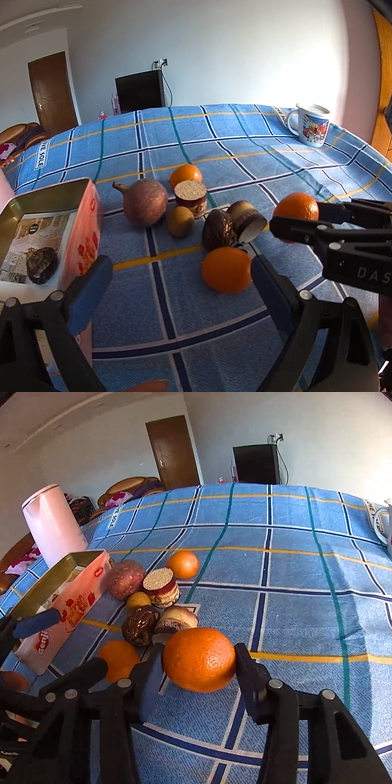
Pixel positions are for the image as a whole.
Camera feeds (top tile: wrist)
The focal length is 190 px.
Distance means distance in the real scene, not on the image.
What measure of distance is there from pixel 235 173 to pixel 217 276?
18.1cm

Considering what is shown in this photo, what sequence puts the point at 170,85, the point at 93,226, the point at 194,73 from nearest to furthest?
the point at 93,226
the point at 194,73
the point at 170,85

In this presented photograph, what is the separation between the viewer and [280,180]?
9.99 inches

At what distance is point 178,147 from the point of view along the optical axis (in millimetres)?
342

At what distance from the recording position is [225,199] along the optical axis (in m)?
0.22

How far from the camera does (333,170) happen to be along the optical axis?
0.958ft

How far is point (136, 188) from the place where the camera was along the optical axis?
6.60 inches

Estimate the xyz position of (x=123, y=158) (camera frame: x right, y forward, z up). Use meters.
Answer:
(-0.131, 0.315, 0.070)

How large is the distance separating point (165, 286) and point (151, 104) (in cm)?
173.0

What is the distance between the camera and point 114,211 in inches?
8.19

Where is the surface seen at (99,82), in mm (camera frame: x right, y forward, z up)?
(-1460, 2205, 1831)

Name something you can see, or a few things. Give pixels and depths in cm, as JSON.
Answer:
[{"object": "big reddish-brown fruit", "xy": [143, 201], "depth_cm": 16.3}, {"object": "dark brown fruit", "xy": [218, 229], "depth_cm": 14.5}, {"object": "open pink tin", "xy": [86, 228], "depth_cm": 14.6}, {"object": "blue plaid cloth", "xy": [216, 144], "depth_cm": 35.6}, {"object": "small yellow-green fruit", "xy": [180, 221], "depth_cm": 17.0}, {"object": "printed mug", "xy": [311, 125], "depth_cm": 35.7}]

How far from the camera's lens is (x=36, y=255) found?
0.12 m

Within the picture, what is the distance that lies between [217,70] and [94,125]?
1209mm

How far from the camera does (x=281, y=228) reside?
0.13m

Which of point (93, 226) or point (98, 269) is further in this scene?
point (93, 226)

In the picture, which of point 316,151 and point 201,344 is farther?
point 316,151

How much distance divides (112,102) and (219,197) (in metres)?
2.54
